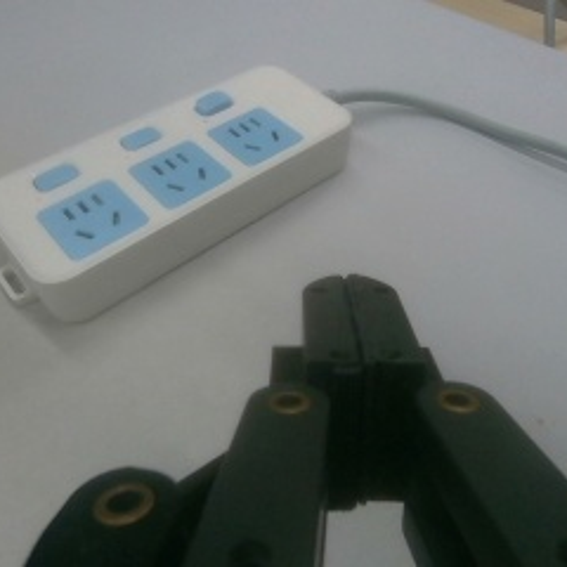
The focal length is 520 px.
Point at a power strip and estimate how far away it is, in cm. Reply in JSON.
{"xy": [164, 187], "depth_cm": 22.0}
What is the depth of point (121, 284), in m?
0.211
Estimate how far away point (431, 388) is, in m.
0.076
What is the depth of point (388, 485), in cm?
8.2
